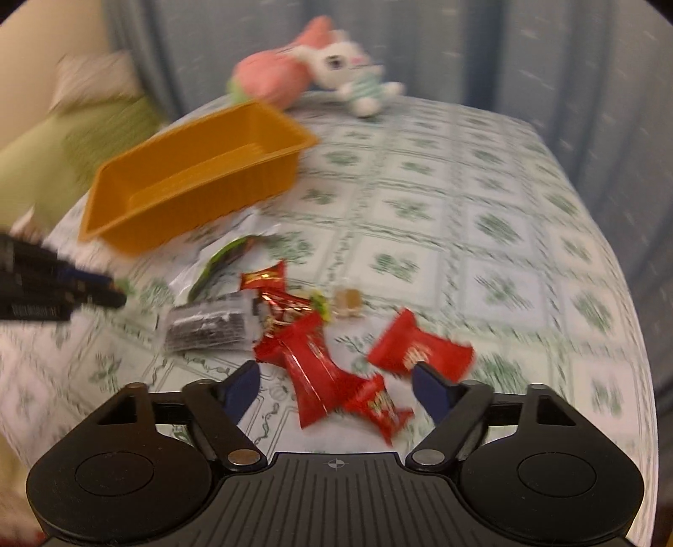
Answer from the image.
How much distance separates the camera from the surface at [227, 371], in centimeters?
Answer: 21.3cm.
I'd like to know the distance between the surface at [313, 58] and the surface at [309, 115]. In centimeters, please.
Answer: 11.6cm.
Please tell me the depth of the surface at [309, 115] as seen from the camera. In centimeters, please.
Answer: 52.5cm.
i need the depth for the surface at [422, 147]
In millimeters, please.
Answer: 414mm.
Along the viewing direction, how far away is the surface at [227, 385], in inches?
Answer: 3.8in.
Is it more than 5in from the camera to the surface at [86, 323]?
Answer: Yes.
